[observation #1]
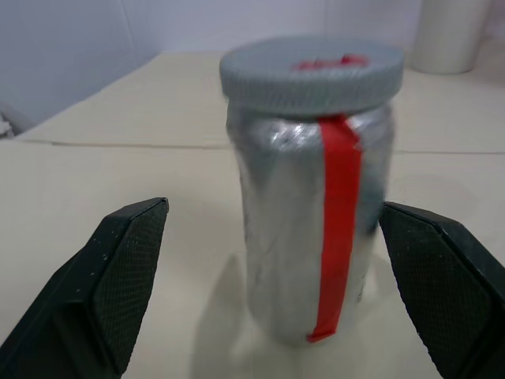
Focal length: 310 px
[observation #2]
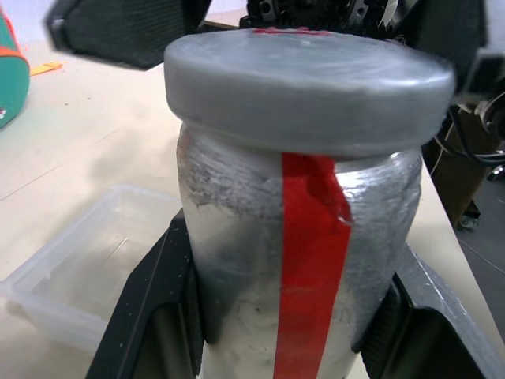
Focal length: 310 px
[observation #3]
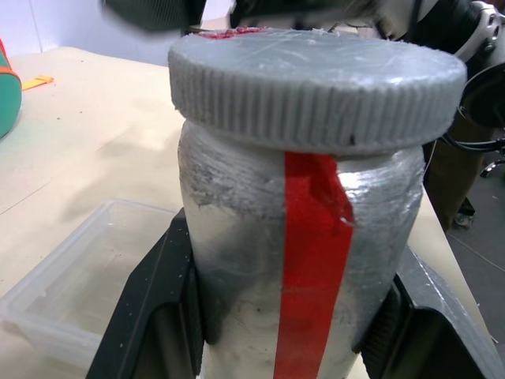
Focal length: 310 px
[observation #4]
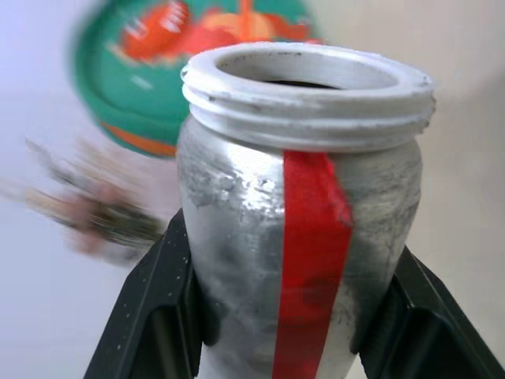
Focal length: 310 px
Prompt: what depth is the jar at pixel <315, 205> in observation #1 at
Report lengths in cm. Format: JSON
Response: {"value_cm": 8.3}

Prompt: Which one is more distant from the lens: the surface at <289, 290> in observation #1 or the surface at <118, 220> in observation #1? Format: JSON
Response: {"value": "surface at <289, 290> in observation #1"}

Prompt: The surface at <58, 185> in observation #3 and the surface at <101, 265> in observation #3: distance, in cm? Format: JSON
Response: {"value_cm": 12.9}

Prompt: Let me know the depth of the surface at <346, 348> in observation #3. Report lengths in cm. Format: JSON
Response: {"value_cm": 6.6}

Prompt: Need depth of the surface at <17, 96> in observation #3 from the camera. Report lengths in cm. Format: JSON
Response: {"value_cm": 38.3}

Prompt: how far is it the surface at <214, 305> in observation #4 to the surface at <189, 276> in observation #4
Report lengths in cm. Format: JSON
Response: {"value_cm": 0.8}

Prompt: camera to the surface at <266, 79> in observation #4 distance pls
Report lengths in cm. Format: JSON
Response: {"value_cm": 7.0}

